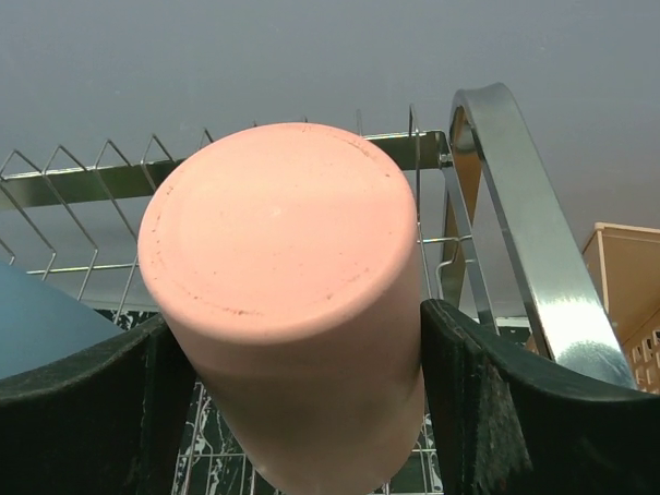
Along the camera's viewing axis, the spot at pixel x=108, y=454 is 7.9 cm out.
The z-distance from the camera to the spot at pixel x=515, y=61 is 31.1 cm.
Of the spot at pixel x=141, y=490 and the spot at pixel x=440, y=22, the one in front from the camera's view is the spot at pixel x=141, y=490.
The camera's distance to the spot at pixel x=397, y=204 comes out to 9.7 cm.
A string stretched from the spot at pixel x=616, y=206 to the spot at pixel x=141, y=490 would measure 45.7 cm.
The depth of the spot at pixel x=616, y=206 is 40.6 cm.
